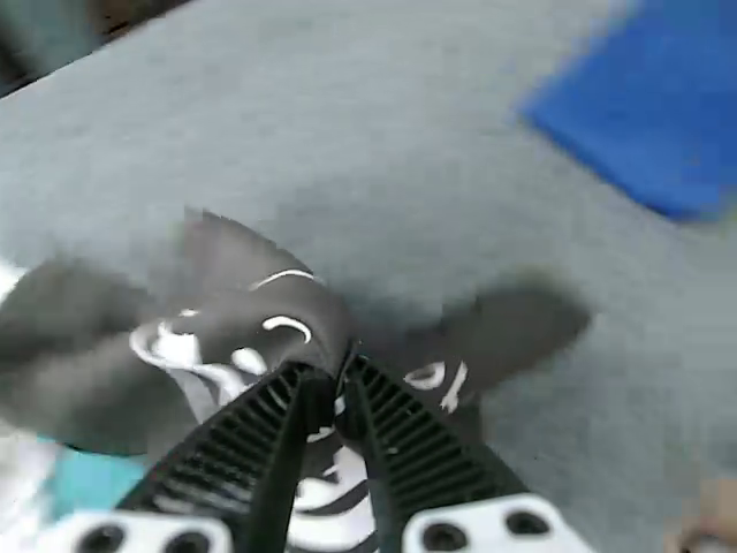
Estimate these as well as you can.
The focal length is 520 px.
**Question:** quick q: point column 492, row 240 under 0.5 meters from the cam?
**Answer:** Yes.

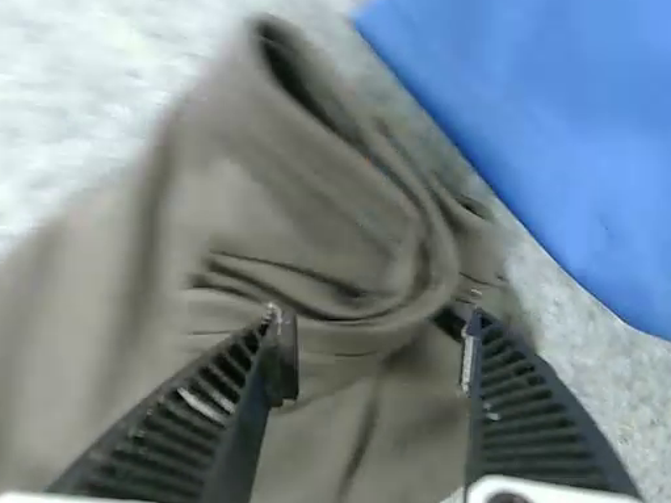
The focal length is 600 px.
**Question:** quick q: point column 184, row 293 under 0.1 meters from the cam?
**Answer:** No.

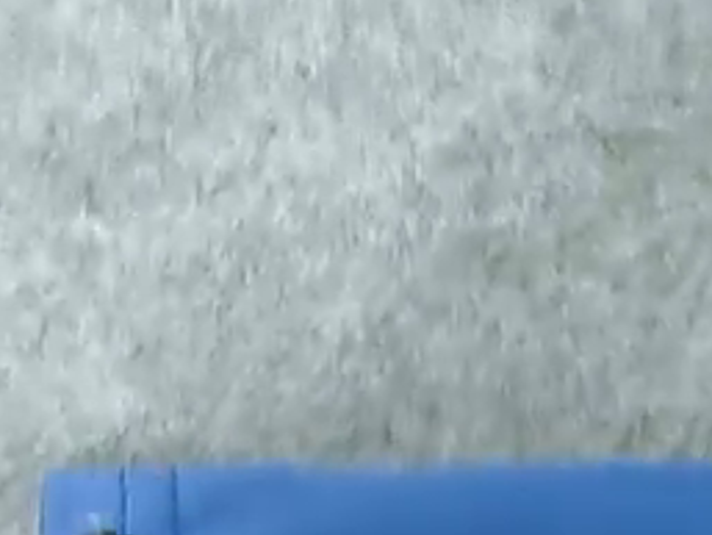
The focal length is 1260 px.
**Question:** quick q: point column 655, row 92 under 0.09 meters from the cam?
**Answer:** No.

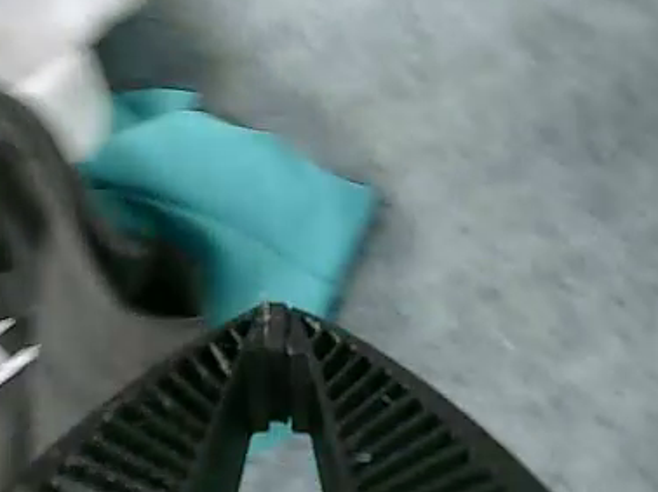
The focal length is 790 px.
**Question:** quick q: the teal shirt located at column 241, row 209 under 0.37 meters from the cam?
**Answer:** Yes.

